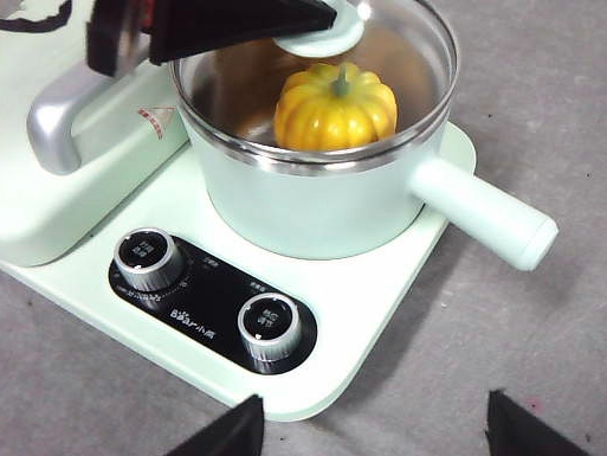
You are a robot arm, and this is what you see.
Ignoring sideways offset, the steamer near x=320, y=201 is ahead of the fingertips along the approach axis by 17.6 centimetres.
The gripper's vertical error to the steamer near x=320, y=201, expressed in its own frame, is 0.9 centimetres up.
By my estimate, the yellow-orange pumpkin near x=337, y=110 is 33.2 centimetres from the camera.
Aligning the claw with the yellow-orange pumpkin near x=337, y=110 in the end effector's frame takes 2.3 centimetres left and 5.1 centimetres up.
Relative to the gripper, the steamer near x=320, y=201 is on the left.
